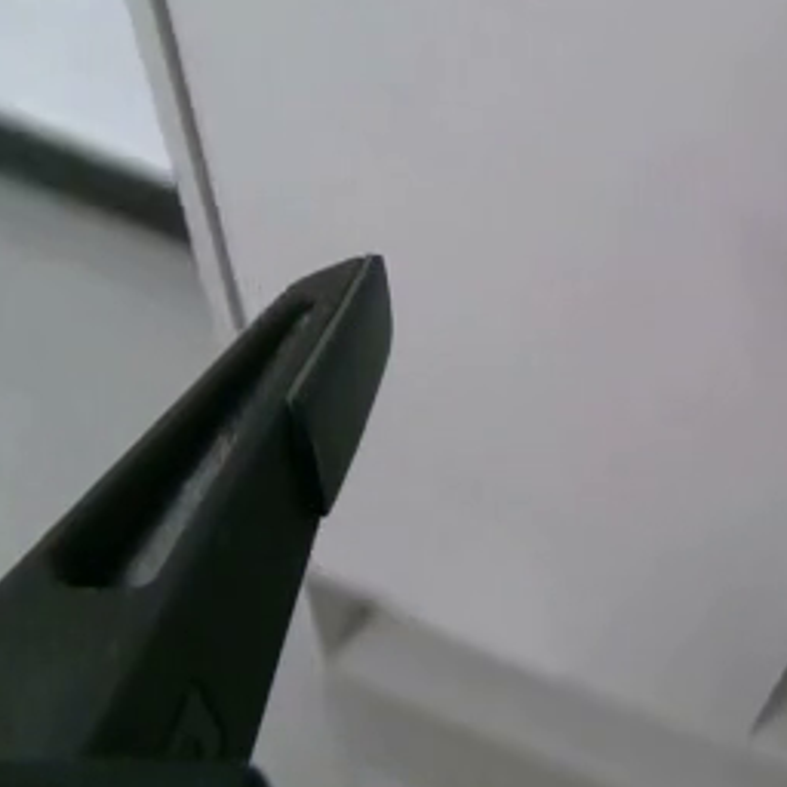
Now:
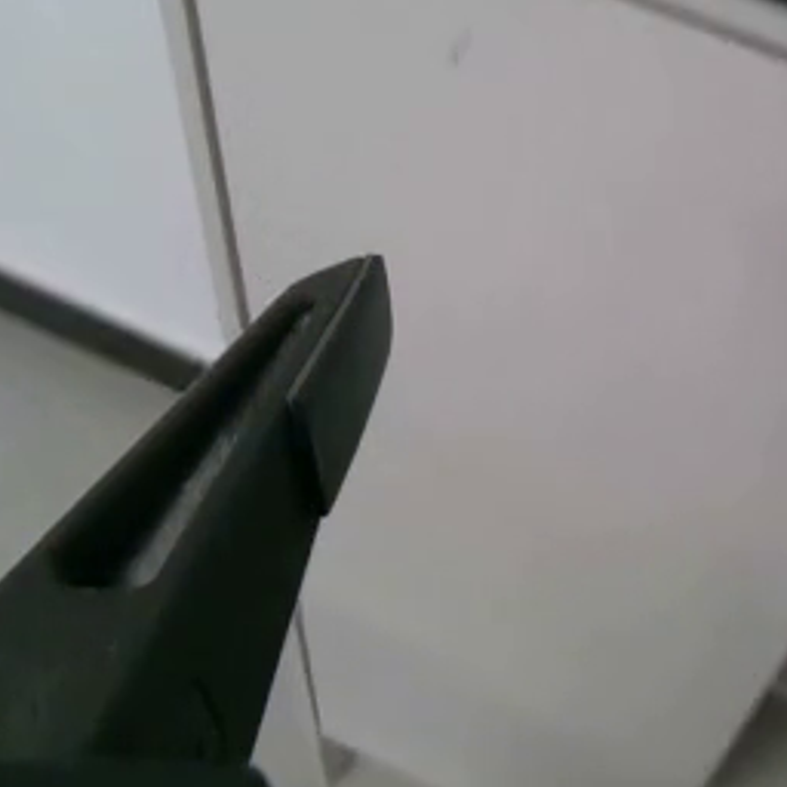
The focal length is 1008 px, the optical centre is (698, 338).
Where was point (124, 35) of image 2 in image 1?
out of view
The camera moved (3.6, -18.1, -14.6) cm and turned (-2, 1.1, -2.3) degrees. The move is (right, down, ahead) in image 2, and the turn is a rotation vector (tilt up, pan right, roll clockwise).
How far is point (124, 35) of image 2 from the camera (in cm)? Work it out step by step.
Match in image 1: out of view, so can't triangulate
Depth by eye ≈ 61.2 cm
